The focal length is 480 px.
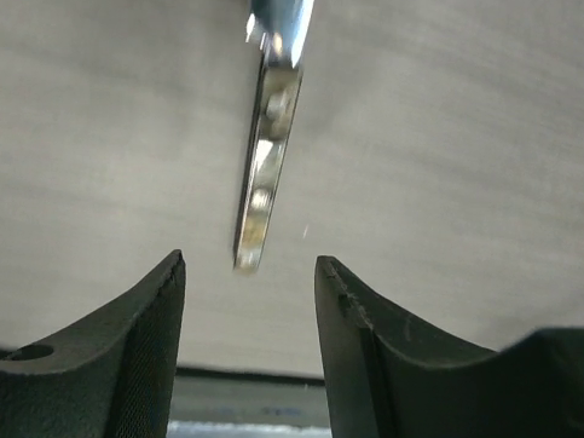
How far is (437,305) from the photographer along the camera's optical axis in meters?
0.29

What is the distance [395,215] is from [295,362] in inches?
6.80

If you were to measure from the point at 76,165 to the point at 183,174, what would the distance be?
3.8 centimetres

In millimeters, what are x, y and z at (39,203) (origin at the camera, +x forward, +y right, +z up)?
(181, -100, 6)

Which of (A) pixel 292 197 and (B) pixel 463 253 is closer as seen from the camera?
(A) pixel 292 197

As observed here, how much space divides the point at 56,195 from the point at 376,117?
0.406ft

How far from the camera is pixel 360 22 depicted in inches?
5.31

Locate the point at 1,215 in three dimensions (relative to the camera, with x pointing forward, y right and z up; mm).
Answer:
(184, -117, 1)

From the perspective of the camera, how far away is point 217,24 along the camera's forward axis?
0.13 m

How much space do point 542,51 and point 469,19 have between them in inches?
1.17

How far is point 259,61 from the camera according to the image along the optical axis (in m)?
0.14

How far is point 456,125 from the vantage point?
17.2 centimetres

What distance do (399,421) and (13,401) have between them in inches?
1.91

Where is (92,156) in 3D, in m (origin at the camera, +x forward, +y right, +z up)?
(0.164, -0.071, 0.022)

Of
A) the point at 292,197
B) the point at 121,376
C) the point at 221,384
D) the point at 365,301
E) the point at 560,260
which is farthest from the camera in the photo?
the point at 221,384

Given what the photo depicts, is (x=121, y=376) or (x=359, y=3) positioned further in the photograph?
(x=359, y=3)

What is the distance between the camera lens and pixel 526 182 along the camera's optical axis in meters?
0.20

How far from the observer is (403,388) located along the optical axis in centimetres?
6.5

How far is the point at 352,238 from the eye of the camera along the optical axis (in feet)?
0.73

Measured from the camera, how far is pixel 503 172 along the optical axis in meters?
0.20

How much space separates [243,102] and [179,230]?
75 mm

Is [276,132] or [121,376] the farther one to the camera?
[276,132]

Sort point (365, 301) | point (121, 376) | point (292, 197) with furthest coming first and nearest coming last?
point (292, 197) > point (365, 301) > point (121, 376)
